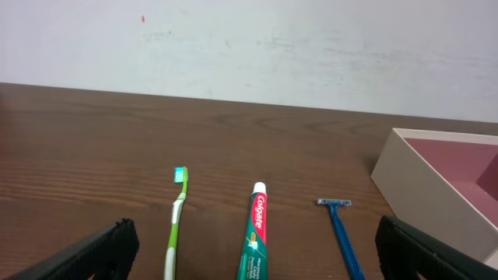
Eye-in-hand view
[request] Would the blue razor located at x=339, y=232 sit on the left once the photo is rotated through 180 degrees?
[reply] Yes
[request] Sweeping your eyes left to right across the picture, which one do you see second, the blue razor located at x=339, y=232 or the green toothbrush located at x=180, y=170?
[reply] The blue razor
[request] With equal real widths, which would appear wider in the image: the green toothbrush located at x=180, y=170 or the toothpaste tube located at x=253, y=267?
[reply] The toothpaste tube
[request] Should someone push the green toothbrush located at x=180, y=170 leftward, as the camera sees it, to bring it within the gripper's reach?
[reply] No
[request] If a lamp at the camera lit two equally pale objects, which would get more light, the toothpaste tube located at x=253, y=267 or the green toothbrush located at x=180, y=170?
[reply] The toothpaste tube
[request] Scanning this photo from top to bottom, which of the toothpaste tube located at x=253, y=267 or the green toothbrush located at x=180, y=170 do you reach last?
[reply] The toothpaste tube
